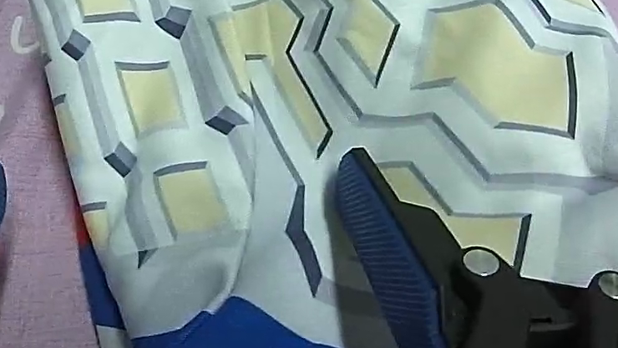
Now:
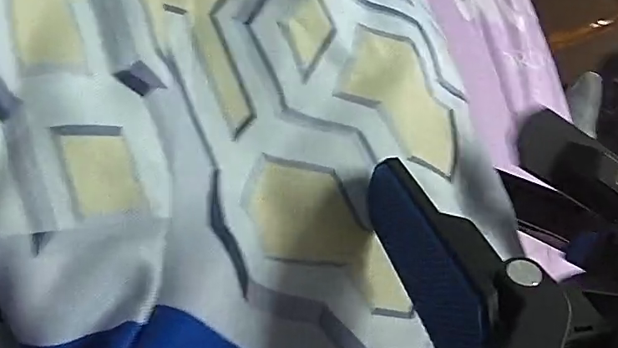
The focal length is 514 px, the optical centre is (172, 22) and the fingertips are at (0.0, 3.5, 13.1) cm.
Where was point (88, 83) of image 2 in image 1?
[185, 133]
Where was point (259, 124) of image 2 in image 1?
[336, 137]
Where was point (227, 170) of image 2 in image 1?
[309, 185]
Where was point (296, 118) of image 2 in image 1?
[373, 121]
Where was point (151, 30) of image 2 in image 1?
[234, 79]
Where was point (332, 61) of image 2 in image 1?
[403, 56]
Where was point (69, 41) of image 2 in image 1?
[172, 105]
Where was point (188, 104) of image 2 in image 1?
[272, 134]
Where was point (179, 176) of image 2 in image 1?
[260, 194]
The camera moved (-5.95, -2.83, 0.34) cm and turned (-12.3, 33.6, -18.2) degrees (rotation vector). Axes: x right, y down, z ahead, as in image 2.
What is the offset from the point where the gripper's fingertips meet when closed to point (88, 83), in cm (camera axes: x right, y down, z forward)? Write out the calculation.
Same point in image 1: (185, 133)
Lens distortion: small
With the camera's turn undone = (185, 133) rotated by (12.3, -33.6, 18.2) degrees = (-168, -27)
Shift in x = -168 - 88 = -256 px
Pixels from centre = -168 - 172 = -340 px
Depth = (focal length * move right - pixels from centre * move ahead) / shift = (514 * (-5.95) - (-340) * 0.34) / (-256) = (-3058.3 - (-115.6)) / (-256) = -2942.7 / (-256) = 11.5 cm
Right of the camera = (x - centre x) * depth / focal length = (88 - 172) * 11.5 / 514 = -1.9 cm
Down from the camera = (y - centre y) * depth / focal length = (83 - 22) * 11.5 / 514 = 1.4 cm
Offset = (right, down, depth) - fingertips = (-1.9, 1.4, 11.5) - (0.0, 3.5, 13.1) = (-1.9, -2.1, -1.6) cm
Would the fingertips close on that exact spot? no
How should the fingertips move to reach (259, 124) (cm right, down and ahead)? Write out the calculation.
Same point in image 1: (336, 137)
Lens distortion: small
With the camera's turn undone = (336, 137) rotated by (12.3, -33.6, 18.2) degrees = (3, 19)
Shift in x = 3 - 259 = -256 px
Pixels from centre = 3 - 172 = -169 px
Depth = (focal length * move right - pixels from centre * move ahead) / shift = (514 * (-5.95) - (-169) * 0.34) / (-256) = (-3058.3 - (-57.46)) / (-256) = -3000.84 / (-256) = 11.7 cm
Right of the camera = (x - centre x) * depth / focal length = (259 - 172) * 11.7 / 514 = 2.0 cm
Down from the camera = (y - centre y) * depth / focal length = (124 - 22) * 11.7 / 514 = 2.3 cm
Offset = (right, down, depth) - fingertips = (2.0, 2.3, 11.7) - (0.0, 3.5, 13.1) = (2.0, -1.2, -1.4) cm
Would the fingertips close on that exact spot? maybe
